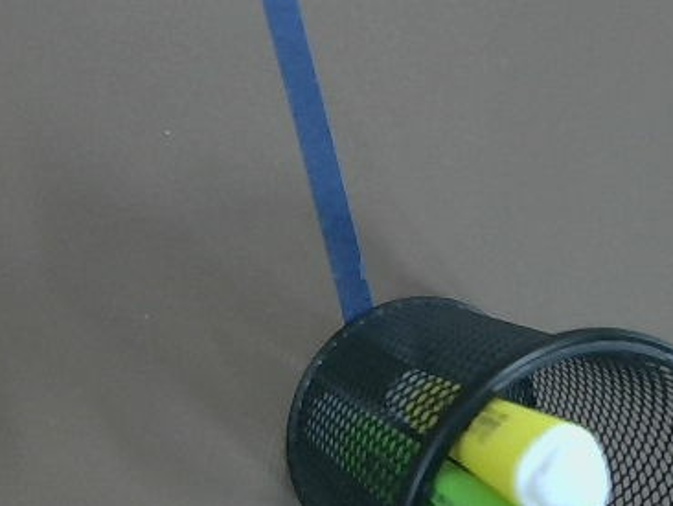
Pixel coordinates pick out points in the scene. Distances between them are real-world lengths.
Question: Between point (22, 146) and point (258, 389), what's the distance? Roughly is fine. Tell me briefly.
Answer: Somewhere around 91 millimeters.

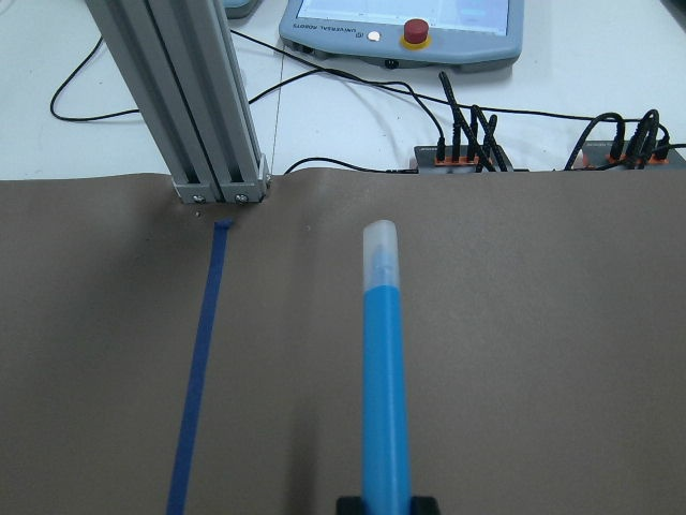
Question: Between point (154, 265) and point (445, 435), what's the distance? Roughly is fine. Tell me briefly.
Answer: Somewhere around 234 millimeters.

